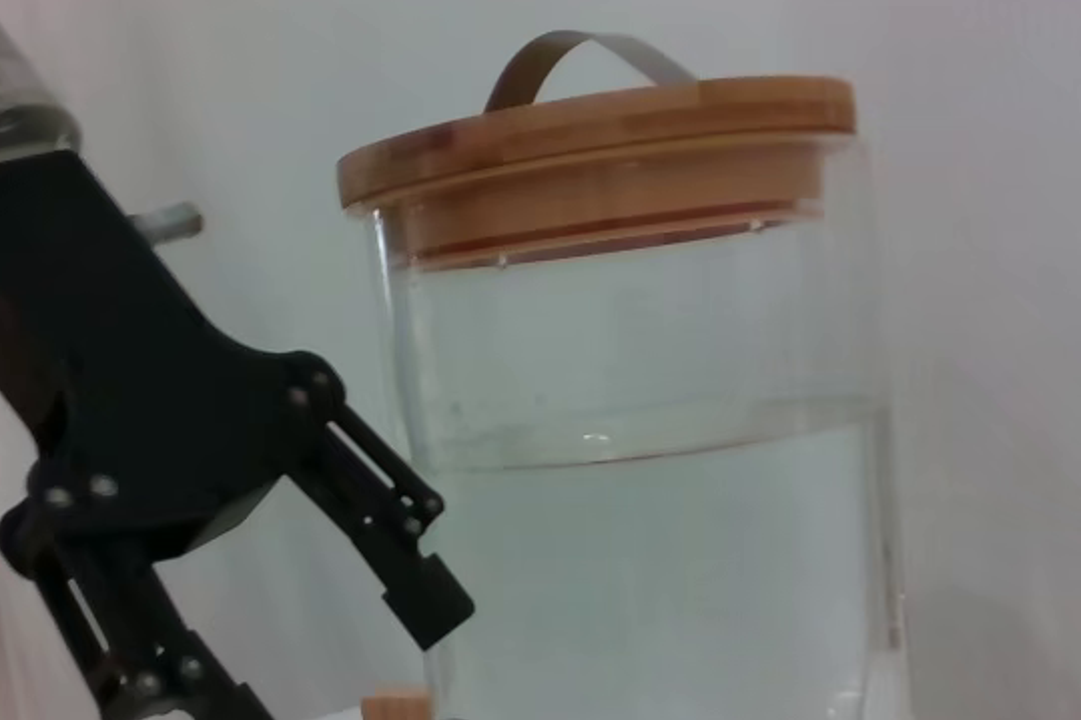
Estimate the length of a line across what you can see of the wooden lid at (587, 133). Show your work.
Actual size ≈ 14.1 cm
Endpoints: (339, 171), (850, 94)
Size in the image = √((850 − 339)² + (171 − 94)²) = 517 px
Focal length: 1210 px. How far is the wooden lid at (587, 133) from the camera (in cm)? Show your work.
Depth = focal length × actual size / size in the image = 1210 × 14.1 / 517 = 33.0 cm
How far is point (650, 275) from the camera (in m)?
0.32
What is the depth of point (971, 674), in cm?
49.4
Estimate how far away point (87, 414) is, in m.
0.28
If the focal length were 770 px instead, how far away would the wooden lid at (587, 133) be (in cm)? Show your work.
Depth = focal length × actual size / size in the image = 770 × 14.1 / 517 = 21.0 cm
